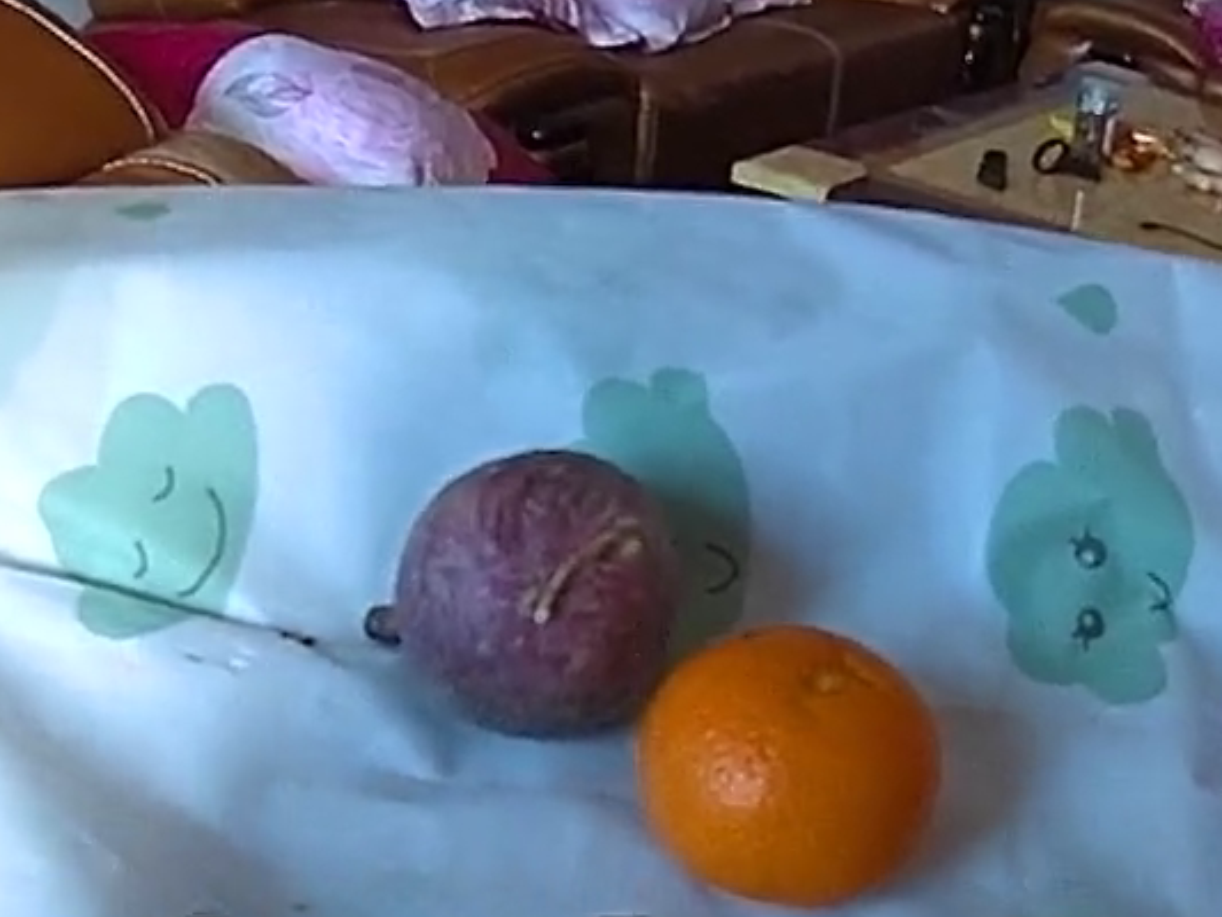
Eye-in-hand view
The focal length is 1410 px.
**Question:** Can I get the width of the orange at (787,746)?
[A] 3.1 cm [B] 4.6 cm [C] 7.0 cm
**Answer:** [B] 4.6 cm

**Question:** From this vantage point, how far off is the orange at (787,746)?
[A] 6.4 cm [B] 35.5 cm [C] 11.3 cm [D] 20.1 cm
**Answer:** [D] 20.1 cm

